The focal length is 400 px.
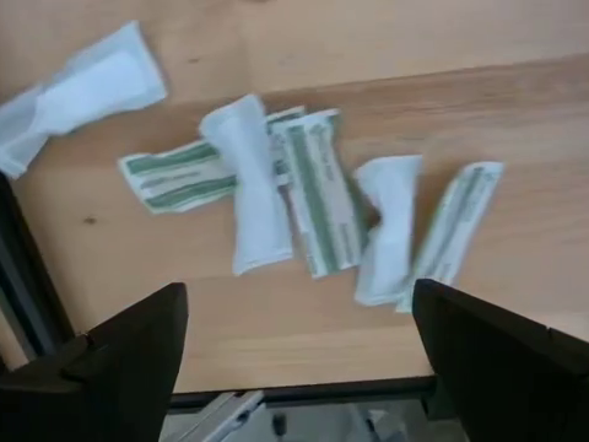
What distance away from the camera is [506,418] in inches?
2.94

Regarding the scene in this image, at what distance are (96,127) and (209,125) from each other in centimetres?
5.4

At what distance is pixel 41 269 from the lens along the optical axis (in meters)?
0.20

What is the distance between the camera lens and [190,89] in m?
0.17

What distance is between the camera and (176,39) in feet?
0.53

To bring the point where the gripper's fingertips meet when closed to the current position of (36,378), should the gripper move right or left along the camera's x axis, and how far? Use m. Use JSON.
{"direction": "left", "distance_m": 0.039}

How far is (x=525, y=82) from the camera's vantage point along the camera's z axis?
0.582 ft

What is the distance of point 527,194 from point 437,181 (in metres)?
0.04

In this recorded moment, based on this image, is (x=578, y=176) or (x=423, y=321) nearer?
(x=423, y=321)

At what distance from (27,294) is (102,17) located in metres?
0.14

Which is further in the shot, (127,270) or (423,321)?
(127,270)

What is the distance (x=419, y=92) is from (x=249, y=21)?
0.255 ft

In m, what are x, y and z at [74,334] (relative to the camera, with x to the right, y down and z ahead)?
(-0.133, 0.069, 0.228)

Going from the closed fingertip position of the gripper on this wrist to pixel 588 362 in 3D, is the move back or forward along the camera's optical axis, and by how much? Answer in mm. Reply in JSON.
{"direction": "back", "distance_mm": 46}

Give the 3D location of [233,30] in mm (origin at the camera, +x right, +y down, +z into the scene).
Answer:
(-25, -78, 161)

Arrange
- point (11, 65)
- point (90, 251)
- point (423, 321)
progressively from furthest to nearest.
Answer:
point (90, 251), point (11, 65), point (423, 321)

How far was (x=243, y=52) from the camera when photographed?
6.49 inches

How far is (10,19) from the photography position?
0.503 ft

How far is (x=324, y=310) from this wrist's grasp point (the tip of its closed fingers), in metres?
0.12

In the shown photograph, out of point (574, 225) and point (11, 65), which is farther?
point (574, 225)

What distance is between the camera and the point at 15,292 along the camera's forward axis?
0.20 metres

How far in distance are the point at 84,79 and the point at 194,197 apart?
0.07 meters

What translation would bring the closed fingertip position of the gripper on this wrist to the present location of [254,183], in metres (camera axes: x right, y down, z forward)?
(-0.020, -0.038, 0.076)

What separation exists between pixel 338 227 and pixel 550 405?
0.14 meters

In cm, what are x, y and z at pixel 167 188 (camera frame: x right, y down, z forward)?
(-6.2, -1.6, 18.9)

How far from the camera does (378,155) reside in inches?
7.41

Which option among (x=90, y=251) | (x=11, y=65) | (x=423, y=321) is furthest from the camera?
(x=90, y=251)
